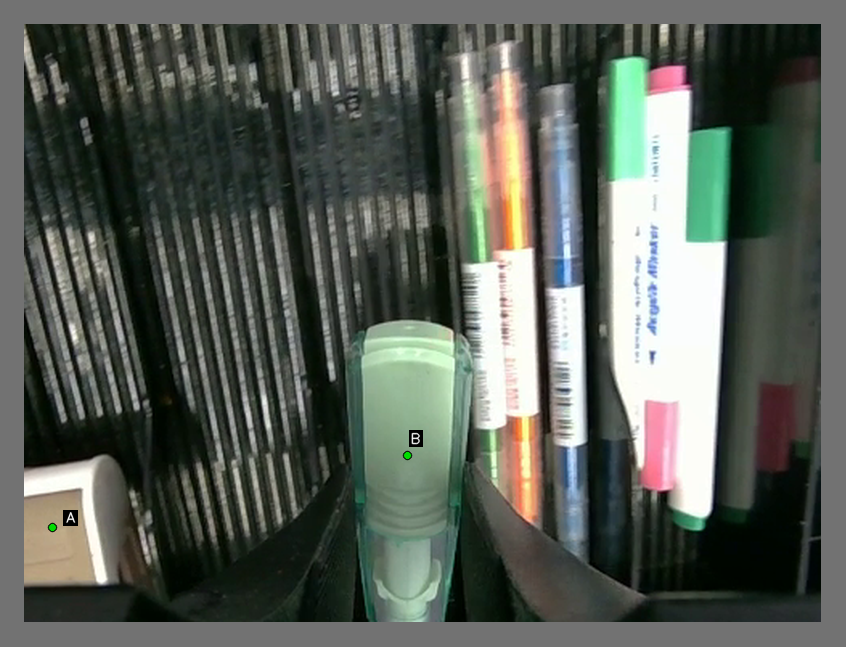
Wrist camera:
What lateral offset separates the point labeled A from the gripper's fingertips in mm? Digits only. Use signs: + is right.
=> -87
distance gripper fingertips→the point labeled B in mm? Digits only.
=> 14
